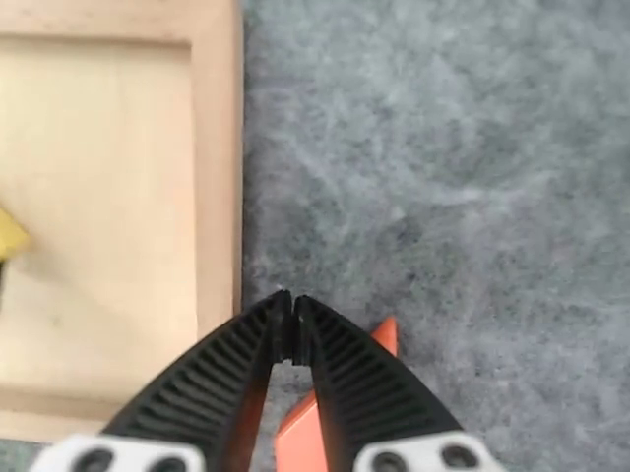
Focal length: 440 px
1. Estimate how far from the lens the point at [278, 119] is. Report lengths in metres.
The point at [278, 119] sits about 0.112 m away.
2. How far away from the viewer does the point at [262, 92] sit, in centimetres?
The depth is 11.1 cm.
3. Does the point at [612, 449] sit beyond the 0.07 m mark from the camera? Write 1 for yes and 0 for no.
1
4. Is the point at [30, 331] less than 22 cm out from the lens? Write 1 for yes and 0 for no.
1
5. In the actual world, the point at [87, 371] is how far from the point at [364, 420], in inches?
Somewhere around 3.7 in.
